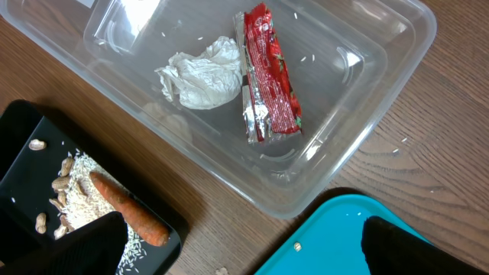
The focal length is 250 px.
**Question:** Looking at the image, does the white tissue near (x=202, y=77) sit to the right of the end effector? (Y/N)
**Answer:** N

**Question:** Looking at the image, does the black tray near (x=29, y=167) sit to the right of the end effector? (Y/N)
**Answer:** N

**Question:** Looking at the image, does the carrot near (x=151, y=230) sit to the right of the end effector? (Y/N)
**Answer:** N

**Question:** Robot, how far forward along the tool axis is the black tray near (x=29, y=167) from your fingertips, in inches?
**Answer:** 8.3

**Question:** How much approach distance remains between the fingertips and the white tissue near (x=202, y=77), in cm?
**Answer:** 17.9

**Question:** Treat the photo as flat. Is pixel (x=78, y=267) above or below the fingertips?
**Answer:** below

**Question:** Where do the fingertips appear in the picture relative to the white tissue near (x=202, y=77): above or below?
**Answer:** below

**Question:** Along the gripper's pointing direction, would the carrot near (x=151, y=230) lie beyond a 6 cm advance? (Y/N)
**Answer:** Y

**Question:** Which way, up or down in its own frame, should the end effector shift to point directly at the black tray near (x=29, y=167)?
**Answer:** down

